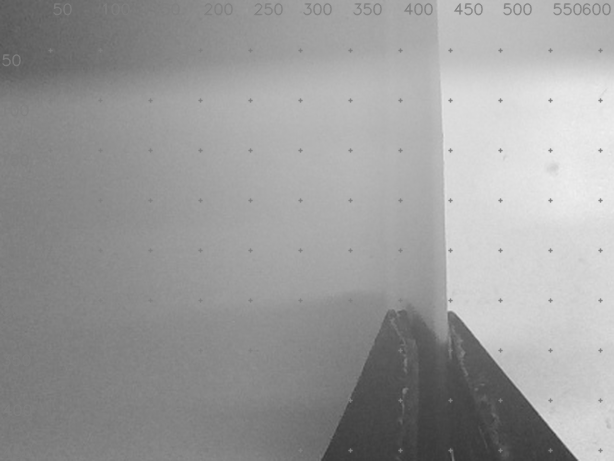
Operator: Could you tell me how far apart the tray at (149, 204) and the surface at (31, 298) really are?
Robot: about 1.1 in
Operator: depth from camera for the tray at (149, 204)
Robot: about 4.8 in
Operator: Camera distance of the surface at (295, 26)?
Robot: about 4.9 in
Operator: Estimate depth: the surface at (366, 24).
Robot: about 4.8 in
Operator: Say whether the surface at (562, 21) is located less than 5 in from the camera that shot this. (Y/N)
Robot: N
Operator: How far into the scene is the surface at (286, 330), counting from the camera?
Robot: about 4.3 in
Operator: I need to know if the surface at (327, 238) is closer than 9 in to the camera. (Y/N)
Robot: Y
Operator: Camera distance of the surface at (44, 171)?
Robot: about 5.0 in
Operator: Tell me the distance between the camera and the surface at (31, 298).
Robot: about 4.8 in
